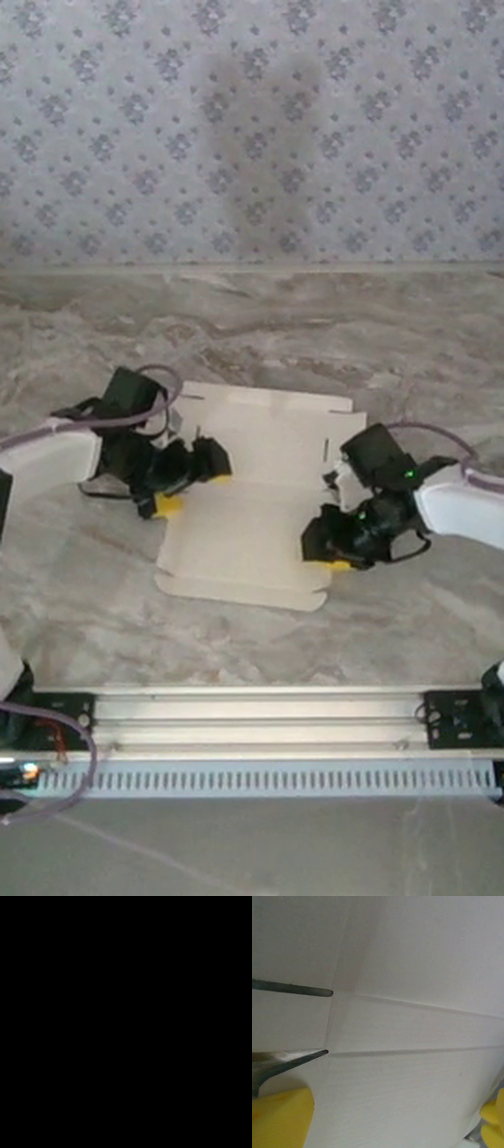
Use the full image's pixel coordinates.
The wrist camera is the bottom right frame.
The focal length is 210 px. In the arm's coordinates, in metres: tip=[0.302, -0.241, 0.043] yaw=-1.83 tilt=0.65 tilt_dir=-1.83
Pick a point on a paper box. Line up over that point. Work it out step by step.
Paper box: pixel (430, 964)
Going straight down, the gripper lands at: (371, 1066)
Gap right in the image ≈ 0.040 m
Gap up in the image ≈ 0.051 m
Image right, in the arm's axes = (cos(yaw), sin(yaw)) = (cos(-1.83), sin(-1.83)) = (-0.256, -0.967)
Image up, in the arm's axes = (-sin(yaw), cos(yaw)) = (0.967, -0.256)
Move = gap right × image right + gap up × image up = 0.040 × (-0.256, -0.967) + 0.051 × (0.967, -0.256) = (0.039, -0.052) m
New position = tip + move = (0.302, -0.241) + (0.039, -0.052) = (0.341, -0.293) m
Length of the move = √(0.039² + (-0.052)²) = 0.065 m
Already lined up (within 0.02 m)? 0.065 ≥ 0.02, so no
